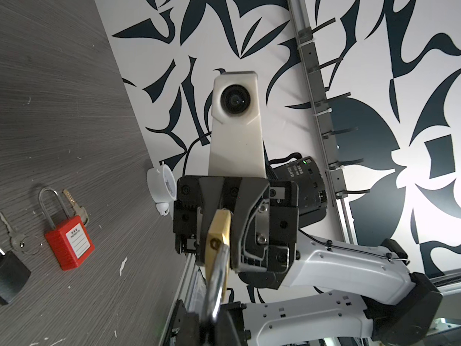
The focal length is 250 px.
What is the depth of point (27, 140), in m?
0.280
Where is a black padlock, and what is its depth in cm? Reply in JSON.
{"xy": [4, 281], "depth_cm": 20.5}
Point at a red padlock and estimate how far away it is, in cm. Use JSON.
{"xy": [68, 238], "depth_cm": 27.3}
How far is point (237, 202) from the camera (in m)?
0.155
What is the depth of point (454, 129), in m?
0.610
